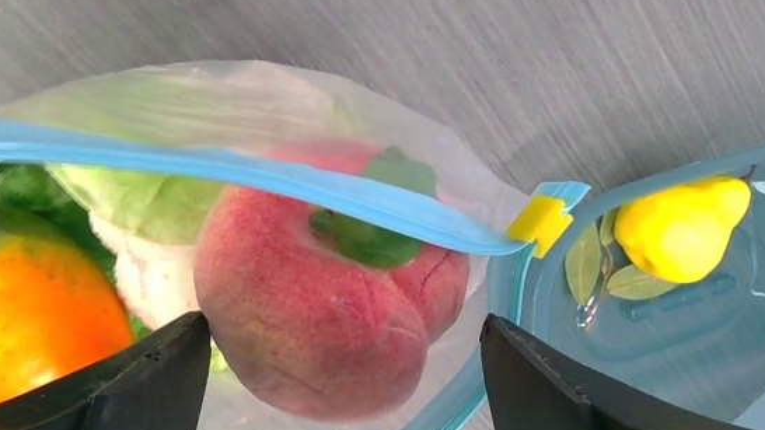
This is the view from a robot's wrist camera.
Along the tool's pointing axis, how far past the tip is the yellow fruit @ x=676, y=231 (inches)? 6.8
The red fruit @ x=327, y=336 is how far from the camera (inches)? 4.9
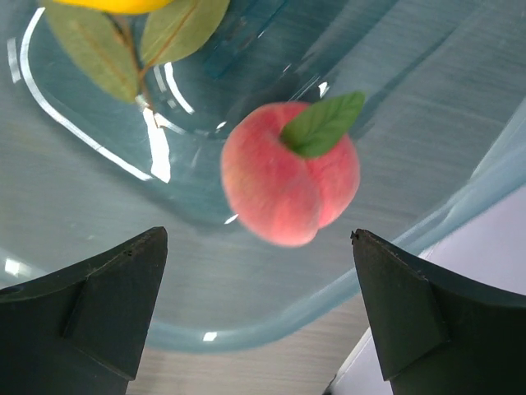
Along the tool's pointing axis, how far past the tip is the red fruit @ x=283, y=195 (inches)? 0.6
